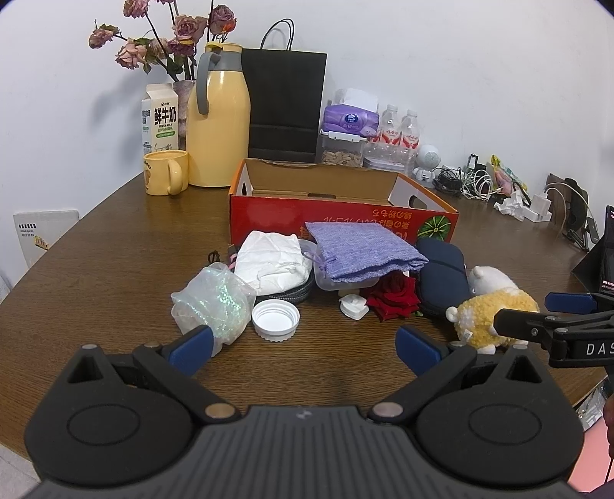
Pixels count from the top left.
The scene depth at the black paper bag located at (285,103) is 0.627 meters.
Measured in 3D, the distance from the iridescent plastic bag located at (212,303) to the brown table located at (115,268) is 0.193 meters.
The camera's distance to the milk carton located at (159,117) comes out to 0.541 meters.
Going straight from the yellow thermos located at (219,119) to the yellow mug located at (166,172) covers 0.146 meters.
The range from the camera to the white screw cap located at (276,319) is 0.238 meters.
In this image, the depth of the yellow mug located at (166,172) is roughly 0.487 meters.
